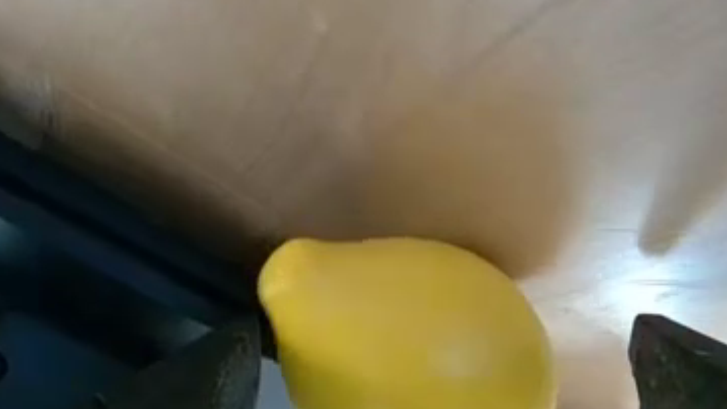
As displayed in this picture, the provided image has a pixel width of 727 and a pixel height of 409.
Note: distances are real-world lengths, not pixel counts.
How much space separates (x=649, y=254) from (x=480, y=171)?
0.032m

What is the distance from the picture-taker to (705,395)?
7.3cm

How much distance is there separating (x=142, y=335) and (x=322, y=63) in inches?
2.79

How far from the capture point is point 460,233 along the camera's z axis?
0.383ft

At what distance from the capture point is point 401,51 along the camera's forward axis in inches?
3.46

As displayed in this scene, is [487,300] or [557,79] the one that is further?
[487,300]

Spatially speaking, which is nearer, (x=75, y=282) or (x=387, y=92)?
(x=387, y=92)

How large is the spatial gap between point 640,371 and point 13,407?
10.6 centimetres

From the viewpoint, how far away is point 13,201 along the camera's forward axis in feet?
0.367

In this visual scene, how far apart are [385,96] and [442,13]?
0.057 feet

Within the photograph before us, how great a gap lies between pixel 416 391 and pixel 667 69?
0.187ft

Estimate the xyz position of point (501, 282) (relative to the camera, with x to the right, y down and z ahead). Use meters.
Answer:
(0.024, 0.013, 0.112)

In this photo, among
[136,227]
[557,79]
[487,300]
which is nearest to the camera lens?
[557,79]

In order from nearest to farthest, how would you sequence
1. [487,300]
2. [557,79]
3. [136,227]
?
1. [557,79]
2. [487,300]
3. [136,227]

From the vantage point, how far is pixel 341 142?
10.6 centimetres

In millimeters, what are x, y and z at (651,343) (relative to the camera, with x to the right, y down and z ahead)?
(41, 20, 92)

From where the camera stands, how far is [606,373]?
0.096m

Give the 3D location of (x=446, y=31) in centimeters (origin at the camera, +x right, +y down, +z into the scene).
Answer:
(1.0, -2.2, 8.3)

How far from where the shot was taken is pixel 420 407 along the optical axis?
0.099 meters

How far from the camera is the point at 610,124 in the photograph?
8.8 cm

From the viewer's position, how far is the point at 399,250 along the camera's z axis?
0.368 feet

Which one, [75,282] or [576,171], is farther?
[75,282]
